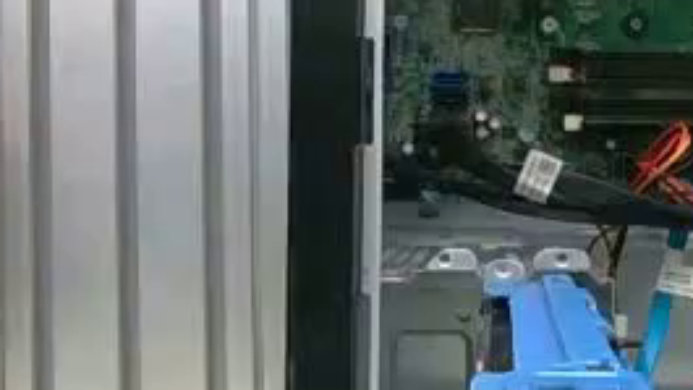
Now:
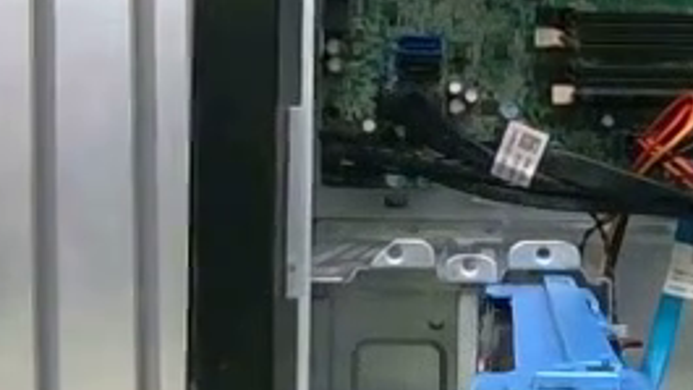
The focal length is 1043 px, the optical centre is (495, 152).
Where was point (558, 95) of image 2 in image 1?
[569, 123]
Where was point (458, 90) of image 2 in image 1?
[483, 118]
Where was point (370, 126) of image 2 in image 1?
[408, 149]
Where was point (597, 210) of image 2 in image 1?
[603, 222]
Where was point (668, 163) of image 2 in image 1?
[661, 182]
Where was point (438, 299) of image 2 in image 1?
[463, 295]
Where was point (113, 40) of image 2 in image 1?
[186, 73]
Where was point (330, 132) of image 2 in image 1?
hidden
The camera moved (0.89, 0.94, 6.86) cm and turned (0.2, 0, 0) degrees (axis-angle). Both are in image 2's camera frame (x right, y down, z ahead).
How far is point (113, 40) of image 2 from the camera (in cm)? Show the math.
Same point in image 1: (186, 73)
Lens distortion: small
With the camera's turn undone = (186, 73) rotated by (-0.2, 0, 0) degrees = (186, 77)
Disparity in x = 186 − 113 = 73 px
Pixels from centre = 186 − 495 = -309 px
Depth = (focal length × move right − pixels from centre × move ahead) / disparity = (1043 × 0.89 − (-309) × 6.86) / 73 = (928.27 − (-2119.74)) / 73 = 3048.01 / 73 = 41.8 cm
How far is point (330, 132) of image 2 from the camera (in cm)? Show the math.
Same point in image 1: hidden, so can't triangulate
Estimated depth ≈ 37.5 cm
